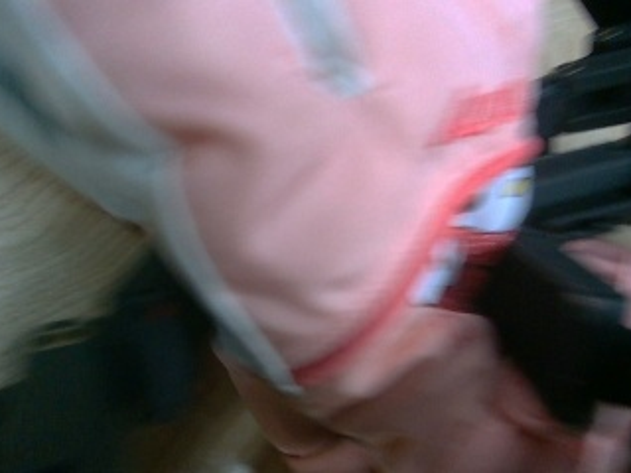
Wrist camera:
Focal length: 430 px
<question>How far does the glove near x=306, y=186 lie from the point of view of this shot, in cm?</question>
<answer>around 6.9 centimeters</answer>
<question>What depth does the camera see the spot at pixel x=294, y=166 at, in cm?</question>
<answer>around 6.8 centimeters</answer>
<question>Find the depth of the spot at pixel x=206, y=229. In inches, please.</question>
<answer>around 2.6 inches</answer>
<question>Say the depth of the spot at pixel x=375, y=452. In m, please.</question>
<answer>around 0.083 meters</answer>
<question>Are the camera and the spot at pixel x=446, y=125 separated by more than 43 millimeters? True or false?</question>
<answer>true</answer>
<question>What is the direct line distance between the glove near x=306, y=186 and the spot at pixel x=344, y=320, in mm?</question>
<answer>around 24 millimeters</answer>
